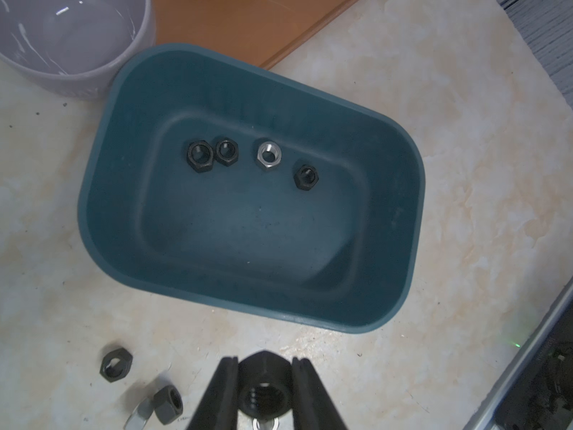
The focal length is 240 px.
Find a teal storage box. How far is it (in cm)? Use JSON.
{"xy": [240, 230], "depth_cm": 22.7}
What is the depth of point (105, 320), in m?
0.204
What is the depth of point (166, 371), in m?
0.209
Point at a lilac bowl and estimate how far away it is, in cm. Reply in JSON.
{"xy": [65, 37], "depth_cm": 20.5}
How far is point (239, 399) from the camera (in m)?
0.086
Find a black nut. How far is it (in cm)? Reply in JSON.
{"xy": [263, 386], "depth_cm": 8.7}
